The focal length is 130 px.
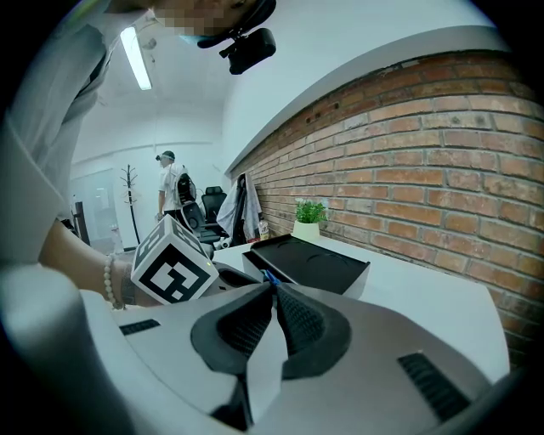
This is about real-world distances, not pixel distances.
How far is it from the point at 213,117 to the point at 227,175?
1.430 meters

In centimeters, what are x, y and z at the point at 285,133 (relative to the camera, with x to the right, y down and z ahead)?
(8.7, -61.9, 83.3)

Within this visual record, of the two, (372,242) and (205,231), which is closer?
(372,242)

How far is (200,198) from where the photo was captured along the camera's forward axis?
8.278 feet

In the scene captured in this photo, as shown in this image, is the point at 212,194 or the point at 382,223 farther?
the point at 212,194

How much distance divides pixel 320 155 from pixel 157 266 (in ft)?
2.385

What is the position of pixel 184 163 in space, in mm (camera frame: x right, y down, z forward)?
(-1848, -1148, 2243)

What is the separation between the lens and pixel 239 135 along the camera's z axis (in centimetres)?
132.0

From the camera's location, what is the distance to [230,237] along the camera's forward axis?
137.2cm

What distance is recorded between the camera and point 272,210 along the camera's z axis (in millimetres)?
1140

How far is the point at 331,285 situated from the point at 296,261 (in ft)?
0.312

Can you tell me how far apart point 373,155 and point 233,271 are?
58.5cm

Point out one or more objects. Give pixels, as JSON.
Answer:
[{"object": "person", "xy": [169, 191]}]

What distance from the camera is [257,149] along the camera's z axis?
129.5 centimetres

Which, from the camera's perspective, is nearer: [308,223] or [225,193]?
[308,223]

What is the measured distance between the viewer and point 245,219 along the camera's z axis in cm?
126.0

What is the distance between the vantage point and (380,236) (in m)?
0.399

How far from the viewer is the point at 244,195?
3.756 ft
